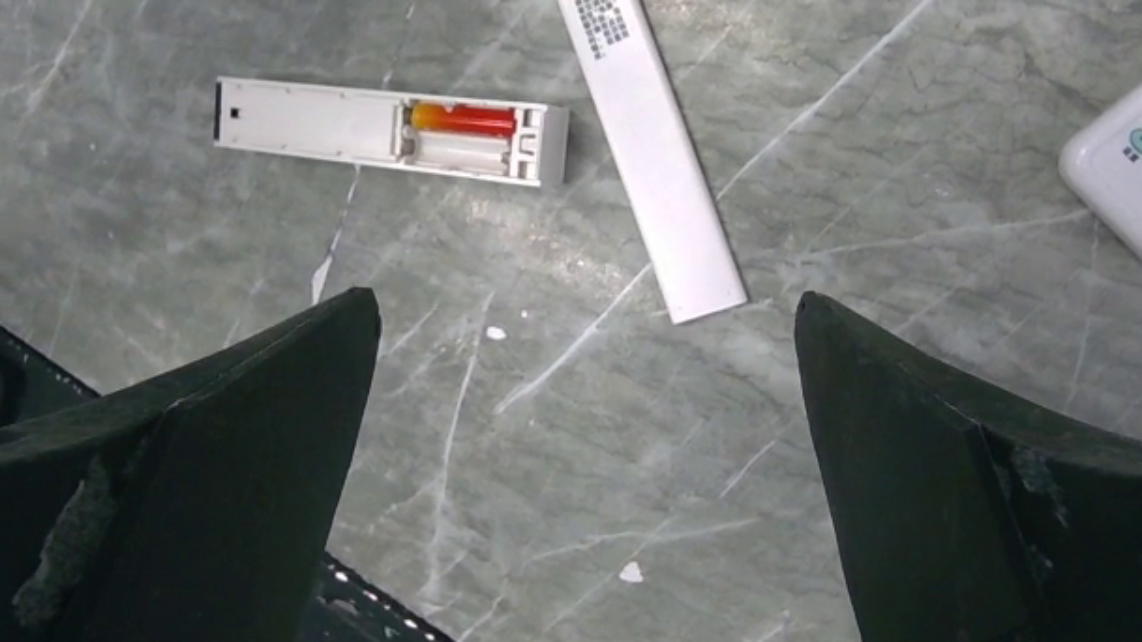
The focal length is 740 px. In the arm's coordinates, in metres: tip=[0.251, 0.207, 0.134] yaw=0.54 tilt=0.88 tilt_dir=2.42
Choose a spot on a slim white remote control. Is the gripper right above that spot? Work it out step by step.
Slim white remote control: pixel (1131, 164)
Spot straight below the gripper: (715, 253)
Gap right in the picture ~ 0.122 m
Gap up in the picture ~ 0.031 m
Picture right, in the arm's axes = (cos(yaw), sin(yaw)) = (cos(0.54), sin(0.54)) = (0.858, 0.514)
Picture up, in the arm's axes = (-sin(yaw), cos(yaw)) = (-0.514, 0.858)
Move = gap right * picture right + gap up * picture up = 0.122 * (0.858, 0.514) + 0.031 * (-0.514, 0.858) = (0.089, 0.089) m
Goal = tip + move = (0.251, 0.207) + (0.089, 0.089) = (0.340, 0.296) m
Distance to move = sqrt(0.089**2 + 0.089**2) = 0.126 m
Lined up (within 0.02 m)? 0.126 >= 0.02, so no
